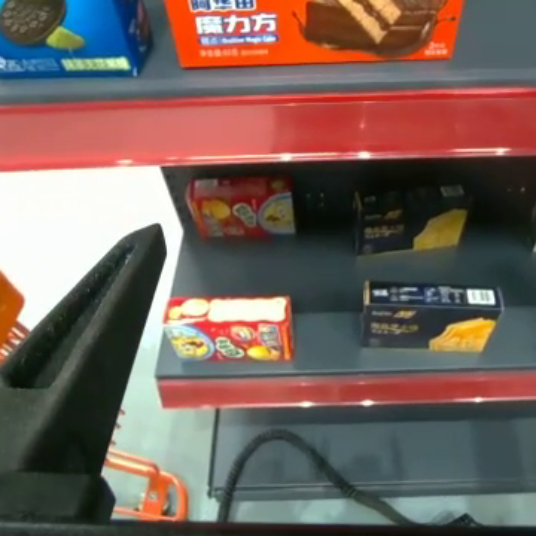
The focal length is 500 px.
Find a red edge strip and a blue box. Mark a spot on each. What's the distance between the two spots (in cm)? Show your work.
Red edge strip: pixel (496, 121), depth ≈ 29.6 cm
Blue box: pixel (42, 37), depth ≈ 28.3 cm
Difference in the image plane ≈ 26.8 cm
Depth difference = 29.6 - 28.3 = 1.3 cm
Total distance = √(difference in the image plane² + depth difference²) = √(26.8² + 1.3²) = 26.8 cm
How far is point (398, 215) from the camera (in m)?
0.692
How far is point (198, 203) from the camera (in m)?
0.712
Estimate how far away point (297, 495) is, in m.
0.942
